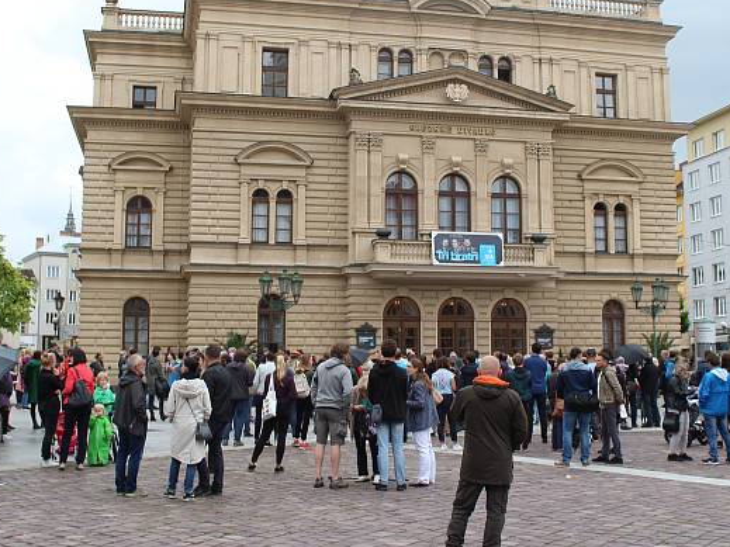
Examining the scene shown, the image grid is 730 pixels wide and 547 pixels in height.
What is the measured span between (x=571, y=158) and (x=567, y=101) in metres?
2.50

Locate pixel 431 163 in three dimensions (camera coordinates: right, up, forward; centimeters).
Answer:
(267, 444, 3828)

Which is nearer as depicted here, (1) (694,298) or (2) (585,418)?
(2) (585,418)

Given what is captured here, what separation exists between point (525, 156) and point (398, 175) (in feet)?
17.8

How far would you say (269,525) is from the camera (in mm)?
10613

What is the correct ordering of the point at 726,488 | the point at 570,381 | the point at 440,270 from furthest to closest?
the point at 440,270
the point at 570,381
the point at 726,488

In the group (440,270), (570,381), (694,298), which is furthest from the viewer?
(694,298)

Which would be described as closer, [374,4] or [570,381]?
[570,381]

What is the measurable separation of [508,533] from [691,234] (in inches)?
2698

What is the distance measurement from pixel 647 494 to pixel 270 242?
2702 centimetres

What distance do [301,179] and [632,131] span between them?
49.0ft

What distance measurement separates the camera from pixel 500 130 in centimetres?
3902

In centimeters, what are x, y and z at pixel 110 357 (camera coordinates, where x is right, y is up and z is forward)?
(-1029, -340, 3913)

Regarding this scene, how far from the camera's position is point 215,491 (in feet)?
42.4

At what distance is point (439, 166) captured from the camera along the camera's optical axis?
1516 inches

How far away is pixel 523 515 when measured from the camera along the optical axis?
1106 centimetres

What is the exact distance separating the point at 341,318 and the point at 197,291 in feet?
18.7

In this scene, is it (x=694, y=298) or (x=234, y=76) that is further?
(x=694, y=298)

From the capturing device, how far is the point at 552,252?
38507 millimetres

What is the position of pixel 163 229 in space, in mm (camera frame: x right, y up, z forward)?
(-8427, 1842, 40309)

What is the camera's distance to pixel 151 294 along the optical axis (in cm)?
3981

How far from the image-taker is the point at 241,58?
3950cm

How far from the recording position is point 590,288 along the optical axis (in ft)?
133
